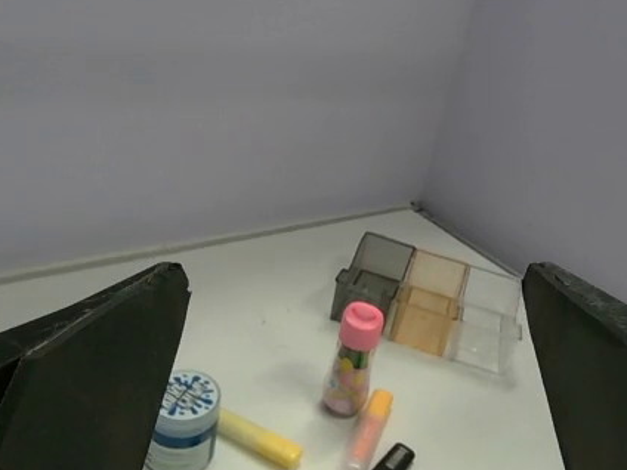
Of the point at (x=343, y=133) and the point at (x=68, y=226), the one farther from the camera is the point at (x=343, y=133).
Between the point at (x=438, y=389) and the point at (x=500, y=11), the one lying at greater depth is the point at (x=500, y=11).
From the lens, the point at (x=578, y=111) is about 88 cm away.
Seen from the camera, the point at (x=502, y=263) lies at a depth of 101 cm.
In this image, the depth of the point at (x=308, y=212) is roughly 102 cm.
